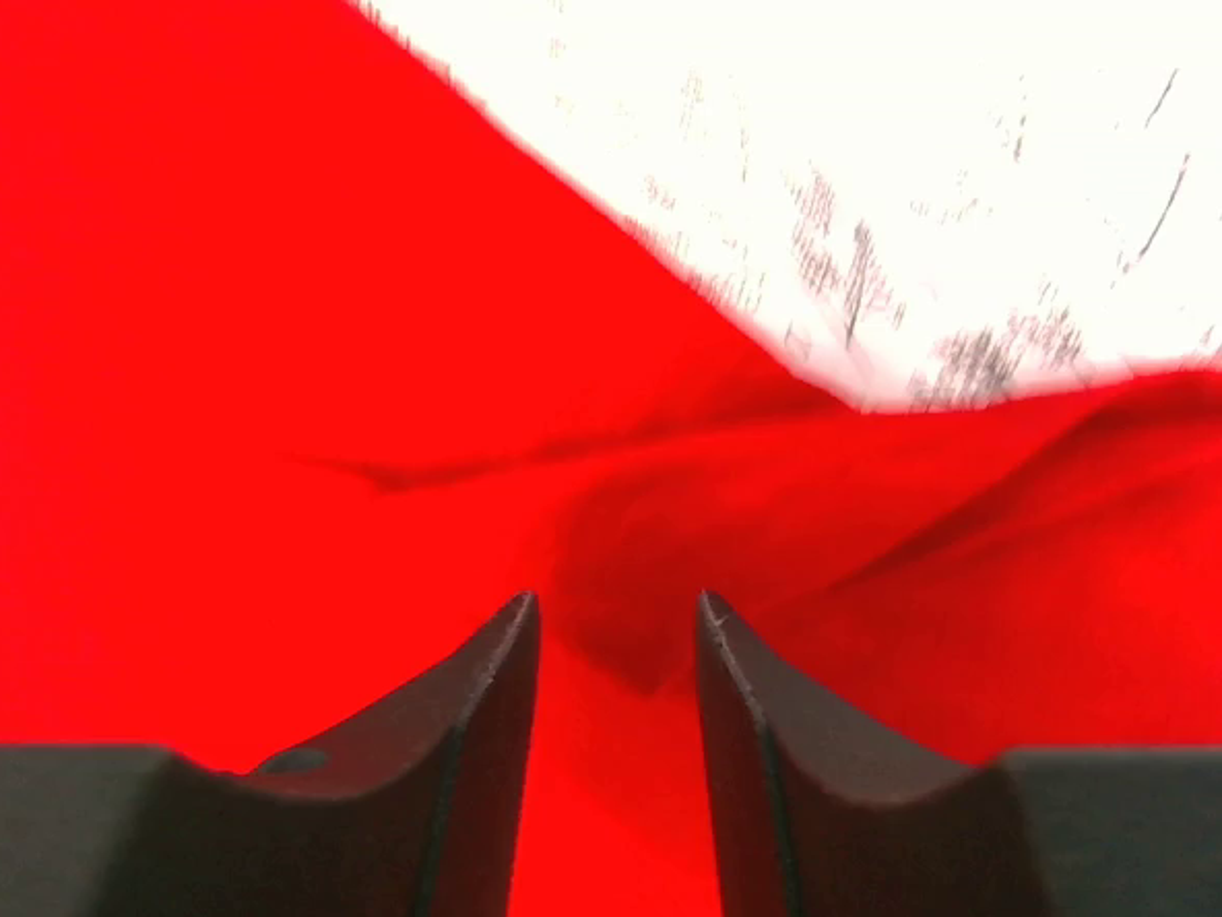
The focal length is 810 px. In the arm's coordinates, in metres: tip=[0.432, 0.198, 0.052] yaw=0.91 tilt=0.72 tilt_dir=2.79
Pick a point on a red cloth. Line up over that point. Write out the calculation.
Red cloth: pixel (261, 269)
Where the gripper would land: (648, 571)
Offset right in the image ≈ -0.092 m
Offset up in the image ≈ 0.064 m
Image right, in the arm's axes = (cos(yaw), sin(yaw)) = (cos(0.91), sin(0.91)) = (0.614, 0.790)
Image up, in the arm's axes = (-sin(yaw), cos(yaw)) = (-0.790, 0.614)
Move = offset right × image right + offset up × image up = -0.092 × (0.614, 0.790) + 0.064 × (-0.790, 0.614) = (-0.107, -0.033) m
Target = tip + move = (0.432, 0.198) + (-0.107, -0.033) = (0.325, 0.165) m
Distance to move = √((-0.107)² + (-0.033)²) = 0.112 m
Lined up already (within 0.02 m)? 0.112 ≥ 0.02, so no
